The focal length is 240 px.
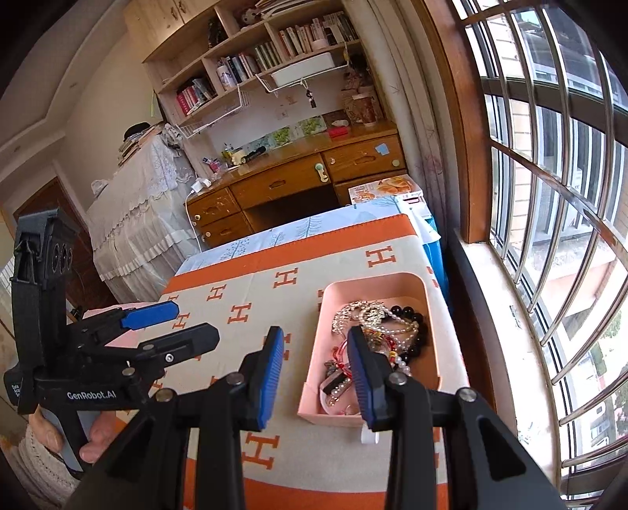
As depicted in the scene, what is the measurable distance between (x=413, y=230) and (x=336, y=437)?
0.36m

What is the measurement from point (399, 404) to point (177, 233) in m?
1.51

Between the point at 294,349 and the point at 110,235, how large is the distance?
81.29 inches

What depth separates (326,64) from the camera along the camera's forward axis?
0.82 m

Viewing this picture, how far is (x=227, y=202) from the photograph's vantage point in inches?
45.75

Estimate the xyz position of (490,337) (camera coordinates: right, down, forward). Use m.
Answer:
(0.546, 0.210, 0.579)

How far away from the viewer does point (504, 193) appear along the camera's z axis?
61.1 cm

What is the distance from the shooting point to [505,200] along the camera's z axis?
62.3 centimetres

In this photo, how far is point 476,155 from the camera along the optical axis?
1.862ft

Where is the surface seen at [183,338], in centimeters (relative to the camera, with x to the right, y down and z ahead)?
(-7.9, 4.1, 12.4)

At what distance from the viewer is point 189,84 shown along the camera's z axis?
3.415 ft

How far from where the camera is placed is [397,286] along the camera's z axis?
0.30 meters

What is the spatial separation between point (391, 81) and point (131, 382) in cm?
102.9

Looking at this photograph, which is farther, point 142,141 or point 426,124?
point 142,141

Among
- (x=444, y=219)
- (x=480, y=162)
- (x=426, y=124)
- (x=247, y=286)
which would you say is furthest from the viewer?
(x=444, y=219)

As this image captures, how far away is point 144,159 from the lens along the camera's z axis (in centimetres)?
114.6

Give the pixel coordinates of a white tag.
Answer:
[369,436]

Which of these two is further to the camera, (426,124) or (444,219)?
(444,219)
